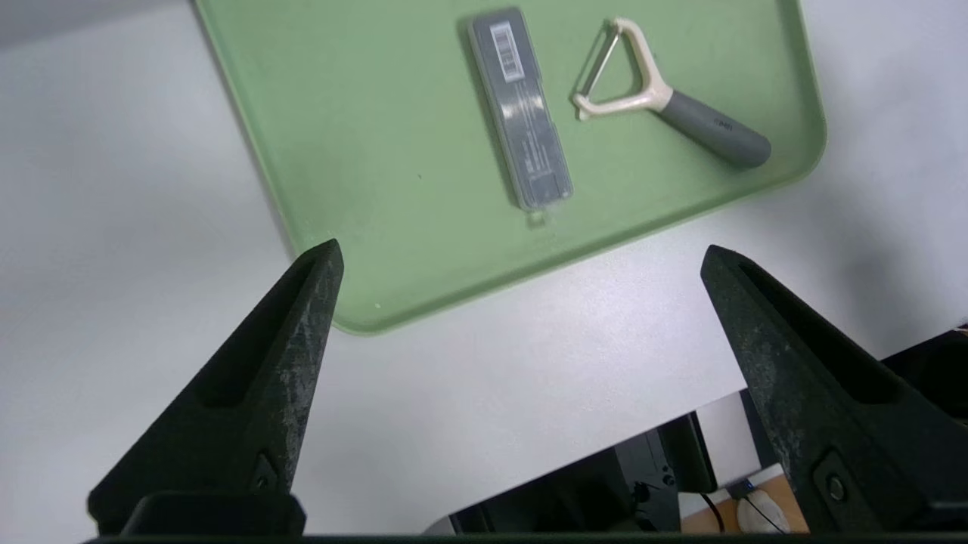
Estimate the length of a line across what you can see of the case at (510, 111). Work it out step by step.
Actual size ≈ 3.6 cm
Endpoints: (491, 117), (545, 101)
Size in the image = √((545 - 491)² + (117 - 101)²) = 56 px
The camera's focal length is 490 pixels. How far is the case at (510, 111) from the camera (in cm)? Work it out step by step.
Depth = focal length × actual size / size in the image = 490 × 3.6 / 56 = 31.5 cm
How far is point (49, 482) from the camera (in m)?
0.294
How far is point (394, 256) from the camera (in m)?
0.317
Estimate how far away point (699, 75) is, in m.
0.342
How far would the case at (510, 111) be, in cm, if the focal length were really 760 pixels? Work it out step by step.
Depth = focal length × actual size / size in the image = 760 × 3.6 / 56 = 48.9 cm
